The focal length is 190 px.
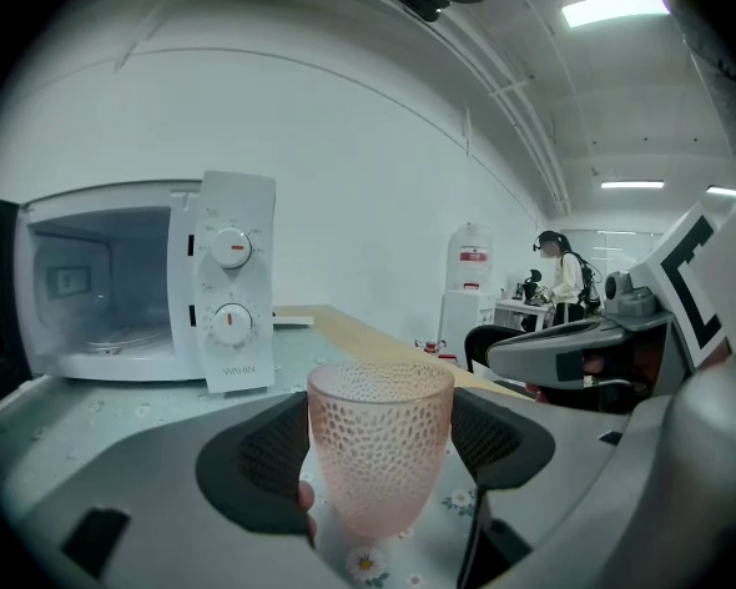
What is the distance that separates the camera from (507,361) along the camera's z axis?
0.12 m

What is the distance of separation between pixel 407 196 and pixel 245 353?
1196mm

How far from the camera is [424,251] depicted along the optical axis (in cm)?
120.5

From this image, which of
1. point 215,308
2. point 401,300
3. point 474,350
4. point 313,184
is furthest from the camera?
point 401,300

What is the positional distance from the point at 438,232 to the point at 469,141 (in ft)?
3.89

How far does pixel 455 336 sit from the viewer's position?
4.074 feet

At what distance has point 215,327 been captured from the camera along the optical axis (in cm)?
15.6

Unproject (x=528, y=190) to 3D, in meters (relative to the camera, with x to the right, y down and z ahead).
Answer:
(2.790, -1.877, 2.443)

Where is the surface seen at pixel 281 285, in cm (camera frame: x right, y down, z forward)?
(-38.2, -4.3, 79.3)

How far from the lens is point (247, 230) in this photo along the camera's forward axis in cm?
17.1

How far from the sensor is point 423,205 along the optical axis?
116.5cm

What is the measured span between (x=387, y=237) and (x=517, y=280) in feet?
7.50

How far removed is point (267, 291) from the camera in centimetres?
19.3

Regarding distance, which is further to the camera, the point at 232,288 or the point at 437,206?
the point at 437,206

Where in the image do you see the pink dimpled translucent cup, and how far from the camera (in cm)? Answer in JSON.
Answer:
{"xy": [379, 442], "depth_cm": 5.6}

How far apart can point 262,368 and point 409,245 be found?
3.569ft

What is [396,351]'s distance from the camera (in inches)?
14.84

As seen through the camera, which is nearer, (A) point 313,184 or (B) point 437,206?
(A) point 313,184
